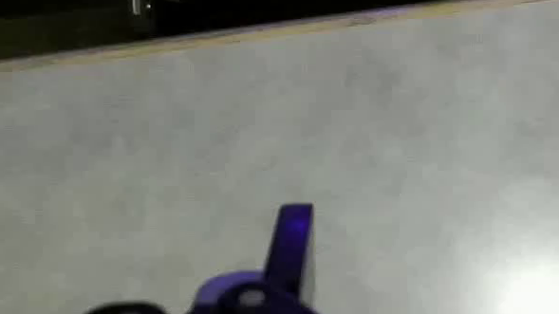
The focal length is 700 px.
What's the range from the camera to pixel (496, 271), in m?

0.591 m

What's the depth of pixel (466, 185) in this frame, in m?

0.584 m

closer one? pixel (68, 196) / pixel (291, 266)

pixel (291, 266)

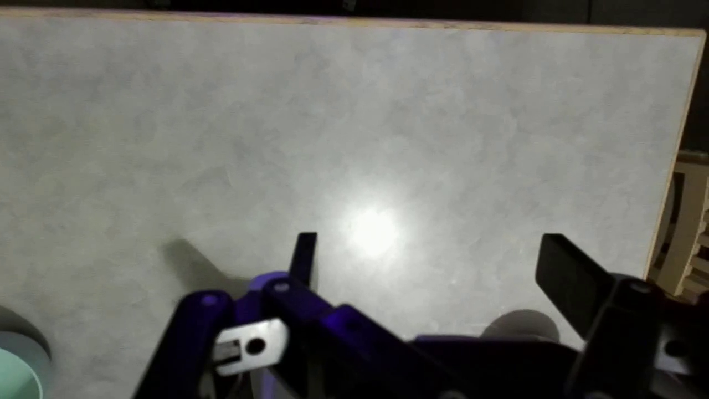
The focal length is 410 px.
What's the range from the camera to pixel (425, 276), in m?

0.671 m

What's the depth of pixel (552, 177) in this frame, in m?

0.646 m

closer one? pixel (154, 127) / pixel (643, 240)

pixel (154, 127)

